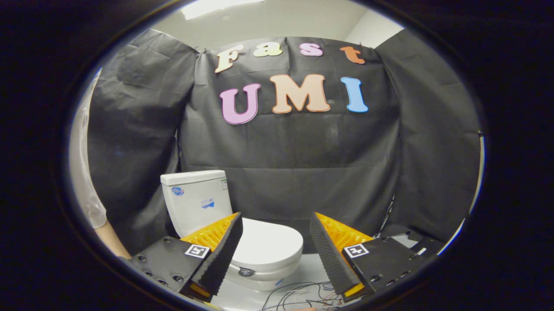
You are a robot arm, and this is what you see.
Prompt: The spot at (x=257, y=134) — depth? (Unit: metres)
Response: It's roughly 0.804 meters from the lens.

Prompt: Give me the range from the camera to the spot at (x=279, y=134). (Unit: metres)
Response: It's roughly 0.773 meters from the lens.

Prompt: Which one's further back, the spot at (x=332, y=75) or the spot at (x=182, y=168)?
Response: Probably the spot at (x=182, y=168).

